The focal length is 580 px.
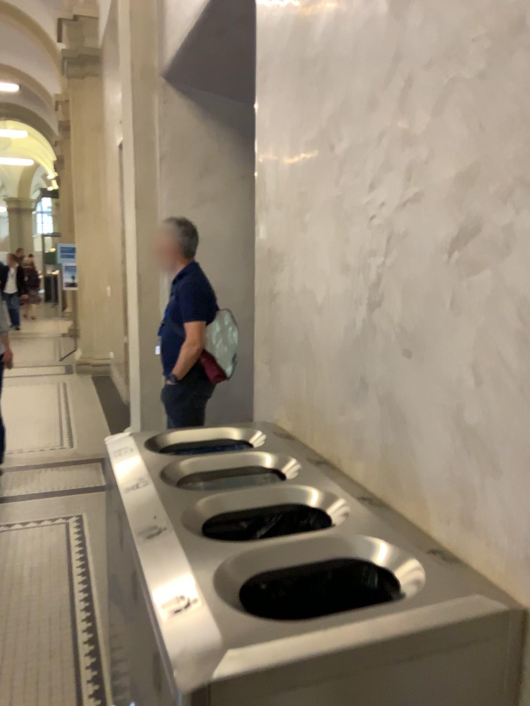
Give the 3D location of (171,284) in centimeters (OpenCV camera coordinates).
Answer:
(-49, -34, 298)

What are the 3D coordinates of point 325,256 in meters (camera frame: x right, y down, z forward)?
(0.16, -0.26, 1.61)

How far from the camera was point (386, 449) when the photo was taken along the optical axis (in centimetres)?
136

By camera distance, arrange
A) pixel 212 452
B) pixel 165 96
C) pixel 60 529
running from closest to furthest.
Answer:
pixel 212 452 → pixel 60 529 → pixel 165 96

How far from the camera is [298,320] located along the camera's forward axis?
5.94 feet

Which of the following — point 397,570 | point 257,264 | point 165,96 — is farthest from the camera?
point 165,96

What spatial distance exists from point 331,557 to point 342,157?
0.97 metres

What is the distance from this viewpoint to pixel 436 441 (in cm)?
117

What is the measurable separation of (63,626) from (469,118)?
2.49 meters

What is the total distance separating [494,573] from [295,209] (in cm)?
118

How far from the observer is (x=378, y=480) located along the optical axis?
1.40 m

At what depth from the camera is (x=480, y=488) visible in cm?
104

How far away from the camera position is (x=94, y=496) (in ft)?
12.7

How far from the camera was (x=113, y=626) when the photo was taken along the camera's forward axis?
2.51 meters

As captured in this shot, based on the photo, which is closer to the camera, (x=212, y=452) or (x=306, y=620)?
(x=306, y=620)

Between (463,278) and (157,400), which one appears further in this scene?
(157,400)

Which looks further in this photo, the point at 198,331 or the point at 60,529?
the point at 60,529

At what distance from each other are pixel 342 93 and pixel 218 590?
1197 millimetres

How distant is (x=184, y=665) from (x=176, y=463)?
2.84ft

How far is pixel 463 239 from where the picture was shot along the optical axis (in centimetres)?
106

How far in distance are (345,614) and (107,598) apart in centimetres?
212

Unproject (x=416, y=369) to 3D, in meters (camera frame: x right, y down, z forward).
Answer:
(0.32, 0.04, 1.23)

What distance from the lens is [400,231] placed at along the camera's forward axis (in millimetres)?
1259
